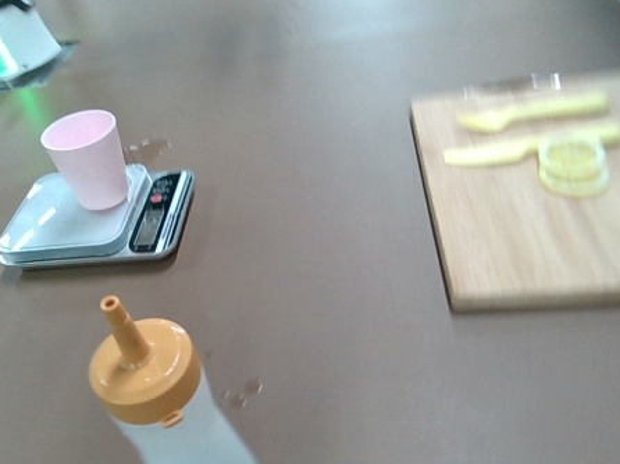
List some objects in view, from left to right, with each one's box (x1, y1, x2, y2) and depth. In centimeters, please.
1. pink cup: [40, 110, 128, 210]; 51.2 cm
2. lemon slice: [538, 135, 609, 197]; 50.7 cm

